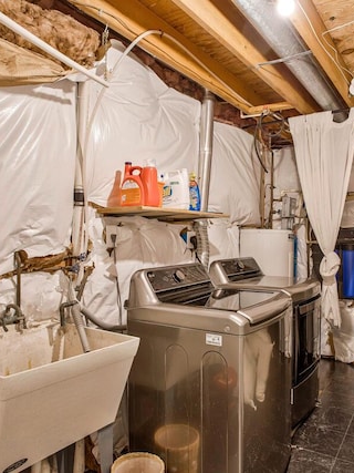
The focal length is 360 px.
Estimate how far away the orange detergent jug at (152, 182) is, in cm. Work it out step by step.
Endpoints: (150, 163), (154, 207)
Physical size ~ 24.3 cm
Apparent size = sqrt((154 - 150)**2 + (207 - 163)**2) = 44 px
Distance from the camera = focal length * physical size / apparent size = 360 * 24.3 / 44 = 198.8 cm
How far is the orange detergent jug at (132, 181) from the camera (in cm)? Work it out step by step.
Endpoints: (129, 161), (129, 206)
Physical size ~ 24.4 cm
Apparent size = 206 - 161 = 45 px
Distance from the camera = focal length * physical size / apparent size = 360 * 24.4 / 45 = 195.2 cm
